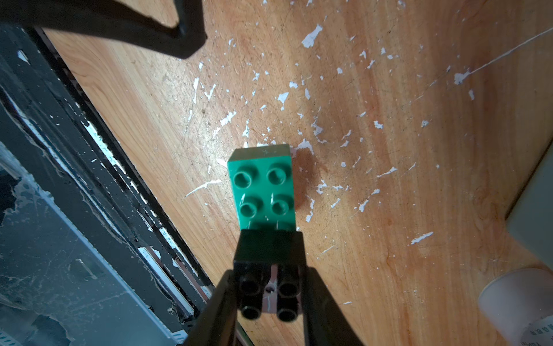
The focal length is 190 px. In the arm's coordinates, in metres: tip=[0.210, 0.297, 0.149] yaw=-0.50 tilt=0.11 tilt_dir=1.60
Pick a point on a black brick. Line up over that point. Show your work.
Black brick: pixel (269, 248)
Where the gripper would land: (271, 279)
Gap right in the image ≈ -0.002 m
Gap up in the image ≈ 0.017 m
Image right, in the arm's axes = (cos(yaw), sin(yaw)) = (cos(-0.50), sin(-0.50)) = (0.878, -0.479)
Image up, in the arm's axes = (-sin(yaw), cos(yaw)) = (0.479, 0.878)
Move = gap right × image right + gap up × image up = -0.002 × (0.878, -0.479) + 0.017 × (0.479, 0.878) = (0.006, 0.016) m
New position = tip + move = (0.210, 0.297) + (0.006, 0.016) = (0.216, 0.313) m
Distance to move = √(0.006² + 0.016²) = 0.017 m
Lined up to begin with (within 0.02 m)? 0.017 < 0.02, so yes
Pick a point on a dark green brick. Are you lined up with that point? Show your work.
Dark green brick: pixel (263, 186)
Where the gripper would land: (271, 279)
Gap right in the image ≈ -0.006 m
Gap up in the image ≈ 0.040 m
Image right, in the arm's axes = (cos(yaw), sin(yaw)) = (cos(-0.50), sin(-0.50)) = (0.878, -0.479)
Image up, in the arm's axes = (-sin(yaw), cos(yaw)) = (0.479, 0.878)
Move = gap right × image right + gap up × image up = -0.006 × (0.878, -0.479) + 0.040 × (0.479, 0.878) = (0.014, 0.038) m
New position = tip + move = (0.210, 0.297) + (0.014, 0.038) = (0.224, 0.335) m
Distance to move = √(0.014² + 0.038²) = 0.040 m
Lined up (within 0.02 m)? 0.040 ≥ 0.02, so no
